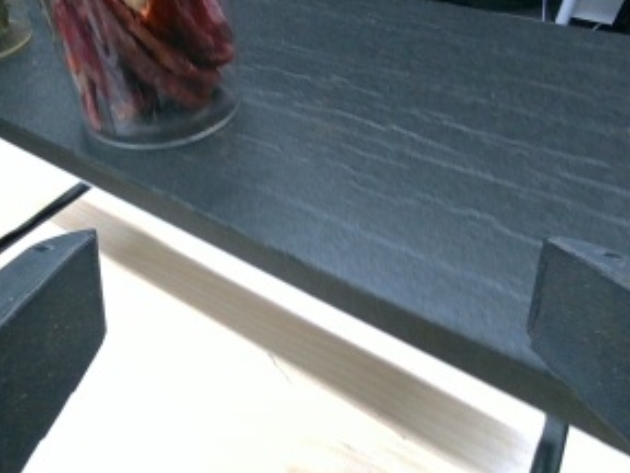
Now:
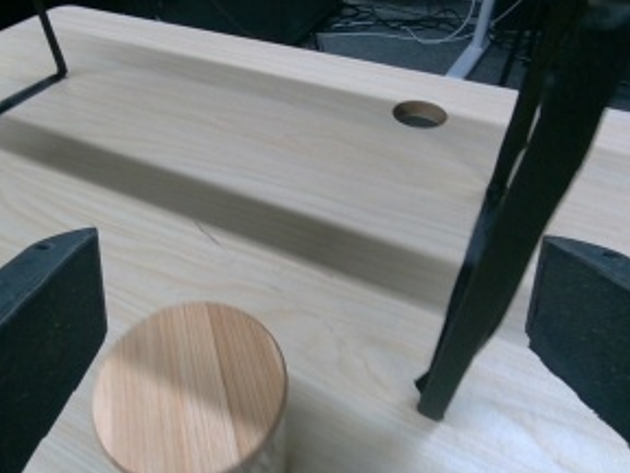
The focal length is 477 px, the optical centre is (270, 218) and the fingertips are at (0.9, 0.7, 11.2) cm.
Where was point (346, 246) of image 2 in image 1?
[421, 400]
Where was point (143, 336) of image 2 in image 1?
out of view
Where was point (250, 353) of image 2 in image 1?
out of view
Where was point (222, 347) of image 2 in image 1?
out of view
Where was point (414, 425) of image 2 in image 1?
out of view
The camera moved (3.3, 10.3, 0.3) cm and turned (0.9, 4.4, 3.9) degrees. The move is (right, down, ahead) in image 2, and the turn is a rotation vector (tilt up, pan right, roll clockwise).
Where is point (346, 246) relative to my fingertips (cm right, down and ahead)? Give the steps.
In image 1: (421, 400)
Lens distortion: small
With the camera's turn undone = (421, 400) rotated by (-0.9, -4.4, -3.9) degrees = (394, 395)
Disparity in y = 395 - 246 = 149 px
Pixels from centre = 395 - 218 = 177 px
Depth = (focal length · move down - pixels from centre · move ahead) / disparity = (477 · 10.3 - 177 · 0.3) / 149 = (4913.1 - 53.1) / 149 = 4860 / 149 = 32.6 cm
Right of the camera = (x - centre x) · depth / focal length = (346 - 270) · 32.6 / 477 = 5.2 cm
Down from the camera = (y - centre y) · depth / focal length = (246 - 218) · 32.6 / 477 = 1.9 cm
From the fingertips = (right, down, depth) - fingertips = (5.2, 1.9, 32.6) - (0.9, 0.7, 11.2) = (4.3, 1.2, 21.4) cm
Would closing now pinch that exact spot? no
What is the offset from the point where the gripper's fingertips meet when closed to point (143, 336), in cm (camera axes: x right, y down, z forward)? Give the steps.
In image 1: out of view, so can't triangulate
Estimated depth ≈ 17.7 cm
Right of the camera = (x - centre x) · depth / focal length = (143 - 270) · 17.7 / 477 = -4.7 cm
Down from the camera = (y - centre y) · depth / focal length = (336 - 218) · 17.7 / 477 = 4.4 cm
From the fingertips = (right, down, depth) - fingertips = (-4.7, 4.4, 17.7) - (0.9, 0.7, 11.2) = (-5.6, 3.7, 6.5) cm
Would closing now pinch that exact spot? no
